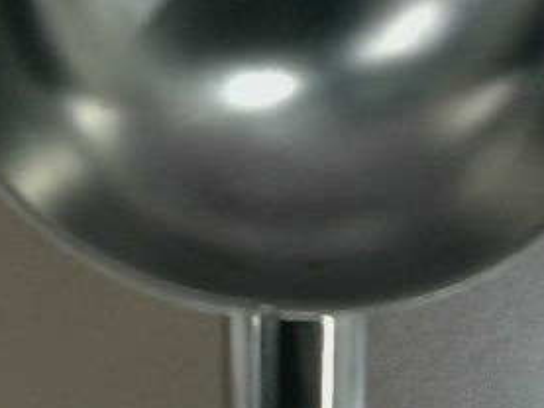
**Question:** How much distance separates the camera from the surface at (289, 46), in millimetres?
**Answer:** ~107 millimetres

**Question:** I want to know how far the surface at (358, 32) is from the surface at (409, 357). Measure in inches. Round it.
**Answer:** ~10 inches

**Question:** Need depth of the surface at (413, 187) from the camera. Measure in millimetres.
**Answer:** ~109 millimetres

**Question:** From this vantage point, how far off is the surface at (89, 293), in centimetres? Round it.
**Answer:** ~30 centimetres

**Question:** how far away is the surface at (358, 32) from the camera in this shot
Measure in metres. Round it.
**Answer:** ~0.11 metres

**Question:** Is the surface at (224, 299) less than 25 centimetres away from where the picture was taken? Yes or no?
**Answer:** yes

